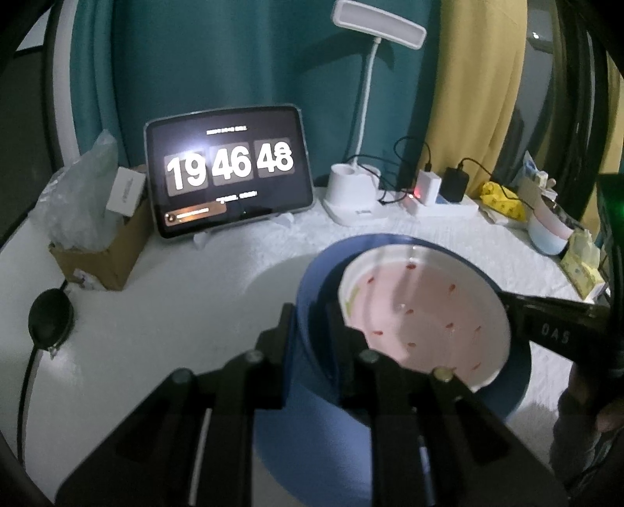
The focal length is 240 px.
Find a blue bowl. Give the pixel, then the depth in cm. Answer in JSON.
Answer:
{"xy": [307, 288], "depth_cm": 13.1}

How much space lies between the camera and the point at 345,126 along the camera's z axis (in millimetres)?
365

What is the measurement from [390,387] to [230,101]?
1.395 feet

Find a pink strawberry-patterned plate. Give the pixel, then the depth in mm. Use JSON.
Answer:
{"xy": [424, 312], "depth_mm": 170}

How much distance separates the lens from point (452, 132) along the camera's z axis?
14.58 inches

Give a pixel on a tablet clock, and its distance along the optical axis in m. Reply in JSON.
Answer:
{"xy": [230, 171], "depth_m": 0.315}

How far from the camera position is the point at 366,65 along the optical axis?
282mm

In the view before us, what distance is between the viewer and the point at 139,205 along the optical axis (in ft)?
0.842

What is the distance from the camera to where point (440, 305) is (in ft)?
0.541

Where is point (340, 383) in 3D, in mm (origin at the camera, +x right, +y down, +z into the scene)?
(10, 43, 70)

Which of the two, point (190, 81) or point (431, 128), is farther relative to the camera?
point (431, 128)

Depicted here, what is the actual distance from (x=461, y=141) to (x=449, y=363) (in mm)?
449

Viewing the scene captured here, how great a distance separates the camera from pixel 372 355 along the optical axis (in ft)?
0.253

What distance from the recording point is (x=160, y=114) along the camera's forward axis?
0.298 metres

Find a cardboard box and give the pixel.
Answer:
(101,249)

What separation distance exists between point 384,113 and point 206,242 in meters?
0.370

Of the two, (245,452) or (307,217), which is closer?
(245,452)

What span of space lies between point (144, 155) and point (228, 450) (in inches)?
18.94

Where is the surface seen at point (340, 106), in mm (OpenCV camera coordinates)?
(50, -239, 342)

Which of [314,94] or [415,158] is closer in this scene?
[314,94]

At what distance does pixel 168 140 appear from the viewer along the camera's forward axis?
0.866ft
